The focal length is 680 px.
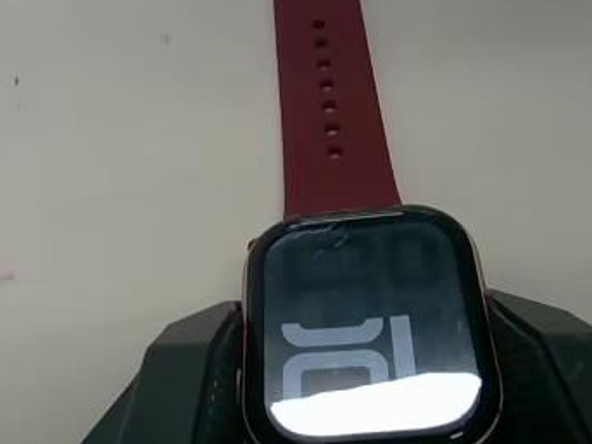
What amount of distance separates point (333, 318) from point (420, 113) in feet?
0.181

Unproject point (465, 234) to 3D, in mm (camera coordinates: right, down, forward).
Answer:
(24, 2, 96)

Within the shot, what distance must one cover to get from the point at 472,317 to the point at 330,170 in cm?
3.7

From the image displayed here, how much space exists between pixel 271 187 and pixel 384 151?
2.2cm

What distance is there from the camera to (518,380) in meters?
0.080

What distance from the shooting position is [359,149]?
115mm

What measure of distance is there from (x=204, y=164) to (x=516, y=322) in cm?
7.0

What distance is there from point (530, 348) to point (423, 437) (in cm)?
1.7

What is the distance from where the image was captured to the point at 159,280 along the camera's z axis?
4.66 inches

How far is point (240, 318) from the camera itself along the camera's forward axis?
3.73 inches

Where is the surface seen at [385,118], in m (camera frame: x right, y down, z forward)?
(0.017, -0.019, 0.128)

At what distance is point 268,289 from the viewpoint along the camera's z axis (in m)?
0.093

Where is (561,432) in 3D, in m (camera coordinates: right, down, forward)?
(0.027, 0.021, 0.066)

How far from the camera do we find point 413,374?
0.083 m

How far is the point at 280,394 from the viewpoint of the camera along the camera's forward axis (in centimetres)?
8.4

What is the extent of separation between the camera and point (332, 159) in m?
0.114

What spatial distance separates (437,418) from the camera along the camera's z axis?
8.0 cm

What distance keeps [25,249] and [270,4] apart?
0.247 feet
